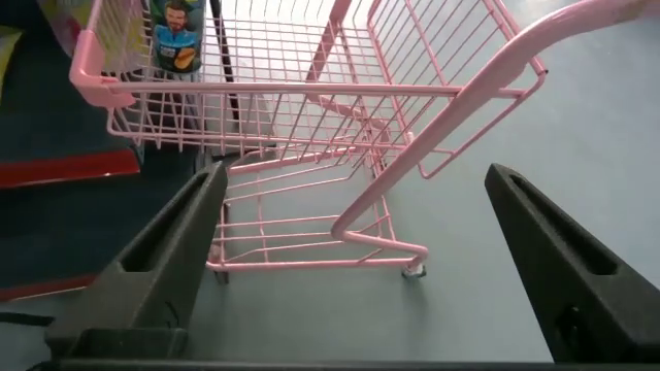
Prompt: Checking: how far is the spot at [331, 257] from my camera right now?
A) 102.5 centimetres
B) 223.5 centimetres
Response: A) 102.5 centimetres

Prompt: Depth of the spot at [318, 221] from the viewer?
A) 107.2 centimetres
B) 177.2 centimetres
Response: A) 107.2 centimetres

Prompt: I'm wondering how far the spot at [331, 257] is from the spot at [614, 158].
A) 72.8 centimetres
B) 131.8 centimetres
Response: B) 131.8 centimetres

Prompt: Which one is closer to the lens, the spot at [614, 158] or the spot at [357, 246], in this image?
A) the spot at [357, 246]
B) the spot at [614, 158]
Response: A) the spot at [357, 246]

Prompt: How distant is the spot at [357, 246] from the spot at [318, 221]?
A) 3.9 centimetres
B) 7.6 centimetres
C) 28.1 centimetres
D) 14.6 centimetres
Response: D) 14.6 centimetres

